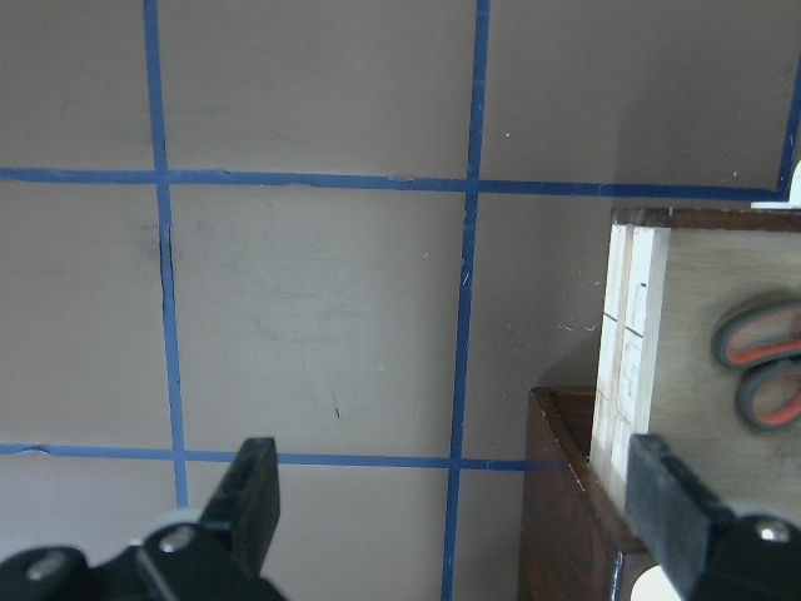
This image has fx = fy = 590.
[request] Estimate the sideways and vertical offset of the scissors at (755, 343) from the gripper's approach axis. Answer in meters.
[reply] 0.187 to the right and 0.026 down
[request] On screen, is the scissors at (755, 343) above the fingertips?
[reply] yes
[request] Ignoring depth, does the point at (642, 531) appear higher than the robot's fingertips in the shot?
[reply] no
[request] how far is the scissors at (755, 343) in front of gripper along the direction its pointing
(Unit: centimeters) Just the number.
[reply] 18.7
